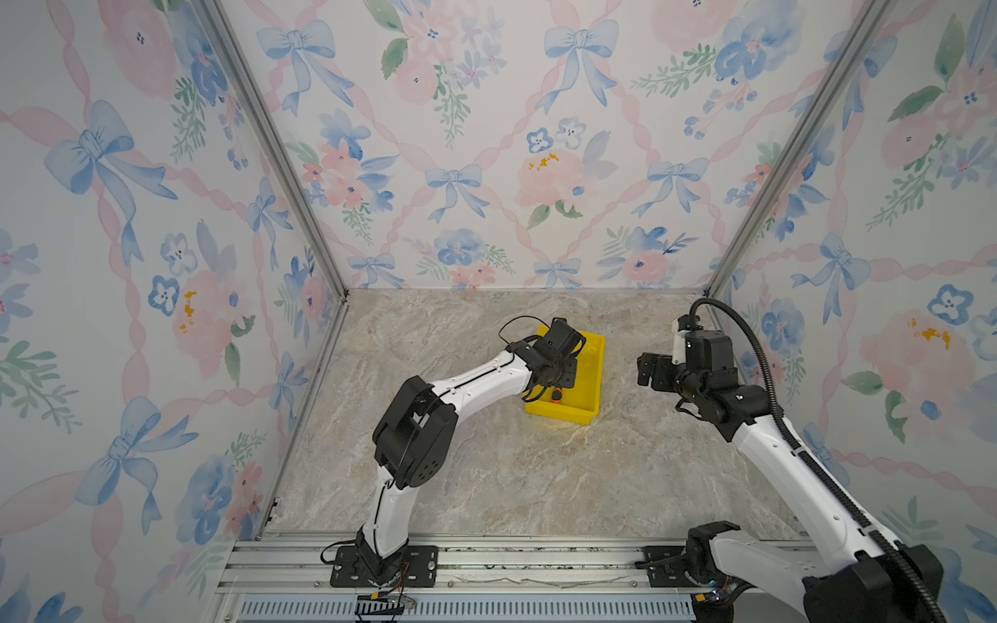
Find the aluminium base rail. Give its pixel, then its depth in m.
(482, 578), 0.748 m
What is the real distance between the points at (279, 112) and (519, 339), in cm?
77.6
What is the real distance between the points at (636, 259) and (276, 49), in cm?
99.7
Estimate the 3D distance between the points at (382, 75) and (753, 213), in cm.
95.6
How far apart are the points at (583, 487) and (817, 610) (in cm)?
46.0
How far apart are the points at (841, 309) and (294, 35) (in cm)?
120.9
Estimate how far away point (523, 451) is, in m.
0.904
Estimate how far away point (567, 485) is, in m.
0.859
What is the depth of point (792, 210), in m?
0.925
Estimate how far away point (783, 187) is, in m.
0.944
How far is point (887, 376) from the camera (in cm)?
69.6
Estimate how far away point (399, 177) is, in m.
0.976
